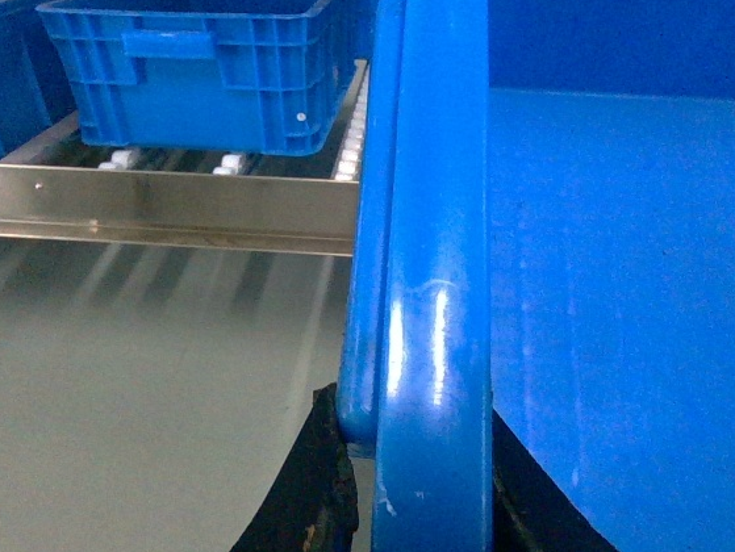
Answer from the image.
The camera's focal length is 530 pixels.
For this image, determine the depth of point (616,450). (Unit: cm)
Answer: 21 cm
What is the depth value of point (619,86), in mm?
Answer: 287 mm
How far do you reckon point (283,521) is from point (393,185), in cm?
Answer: 5 cm
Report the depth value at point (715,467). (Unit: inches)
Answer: 8 in
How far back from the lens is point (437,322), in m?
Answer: 0.08 m
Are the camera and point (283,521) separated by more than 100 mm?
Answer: No
